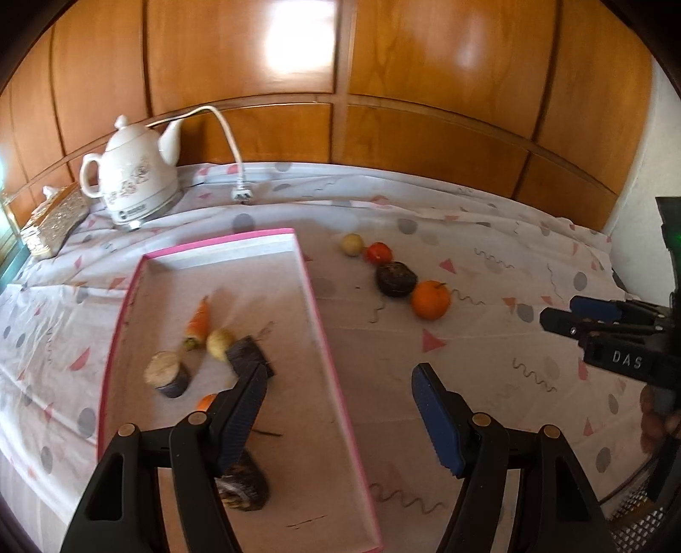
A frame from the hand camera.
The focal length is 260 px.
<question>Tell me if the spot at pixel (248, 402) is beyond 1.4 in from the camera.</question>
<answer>yes</answer>
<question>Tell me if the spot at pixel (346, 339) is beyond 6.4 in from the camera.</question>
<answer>yes</answer>
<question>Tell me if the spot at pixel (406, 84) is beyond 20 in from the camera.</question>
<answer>no</answer>
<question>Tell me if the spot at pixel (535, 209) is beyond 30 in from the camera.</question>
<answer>no</answer>
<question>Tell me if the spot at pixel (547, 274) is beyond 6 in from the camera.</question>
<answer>yes</answer>
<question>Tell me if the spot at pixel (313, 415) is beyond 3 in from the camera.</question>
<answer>yes</answer>
